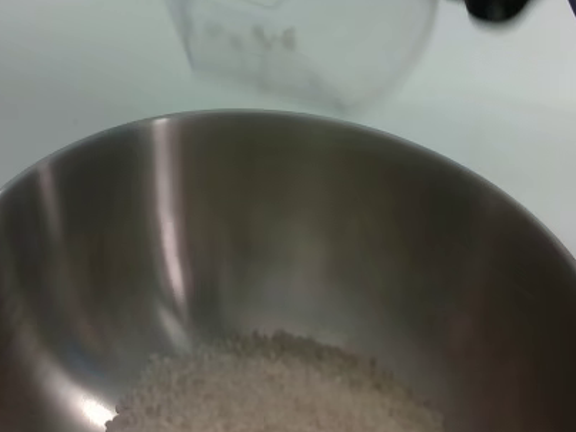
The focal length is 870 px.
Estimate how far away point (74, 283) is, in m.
0.358
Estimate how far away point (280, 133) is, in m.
0.381
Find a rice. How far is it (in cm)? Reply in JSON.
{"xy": [287, 405], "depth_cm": 35.2}
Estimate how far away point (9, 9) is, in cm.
63.1
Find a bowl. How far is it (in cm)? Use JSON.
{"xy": [187, 248], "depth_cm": 38.7}
